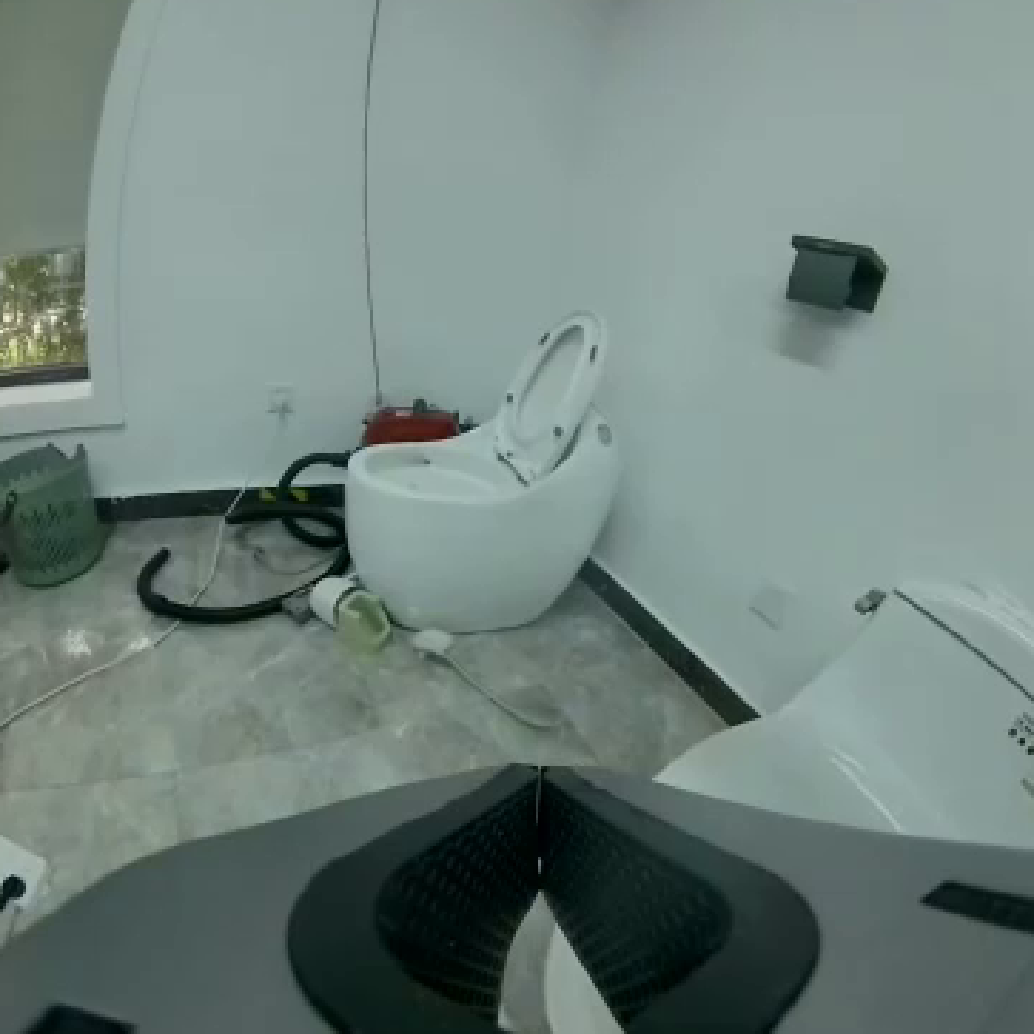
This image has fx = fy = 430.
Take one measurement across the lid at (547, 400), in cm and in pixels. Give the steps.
Physical size ~ 42.9 cm
Endpoints: (513, 470), (590, 314)
Size in pixels = sqrt((590 - 513)**2 + (470 - 314)**2) = 174 px
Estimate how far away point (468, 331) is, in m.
1.445
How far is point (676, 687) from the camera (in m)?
1.135
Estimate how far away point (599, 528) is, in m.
1.110
